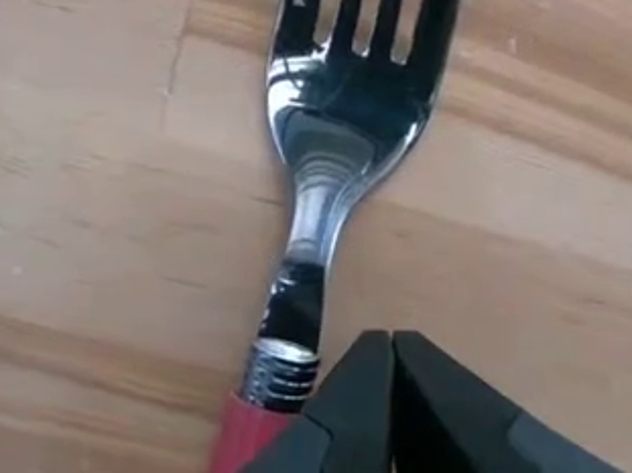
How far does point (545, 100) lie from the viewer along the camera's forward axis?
0.351 ft

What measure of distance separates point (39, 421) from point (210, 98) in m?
0.065

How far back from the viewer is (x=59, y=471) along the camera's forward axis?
12.0 cm

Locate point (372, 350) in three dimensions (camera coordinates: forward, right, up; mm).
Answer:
(95, 8, -16)

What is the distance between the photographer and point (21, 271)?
0.117 metres

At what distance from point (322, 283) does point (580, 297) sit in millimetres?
44

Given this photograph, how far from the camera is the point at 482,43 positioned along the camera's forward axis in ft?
0.344

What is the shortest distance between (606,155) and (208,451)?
8.5 centimetres

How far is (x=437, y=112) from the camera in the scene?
0.343 ft

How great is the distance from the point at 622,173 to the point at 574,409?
0.134 ft

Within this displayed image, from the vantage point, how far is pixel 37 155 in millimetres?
115

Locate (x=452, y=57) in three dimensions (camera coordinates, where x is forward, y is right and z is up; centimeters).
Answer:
(10.4, 2.2, 2.8)

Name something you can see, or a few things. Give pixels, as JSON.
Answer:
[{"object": "pink handle", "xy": [246, 443]}]

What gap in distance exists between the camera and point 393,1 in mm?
101

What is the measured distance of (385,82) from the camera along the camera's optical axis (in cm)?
10.1
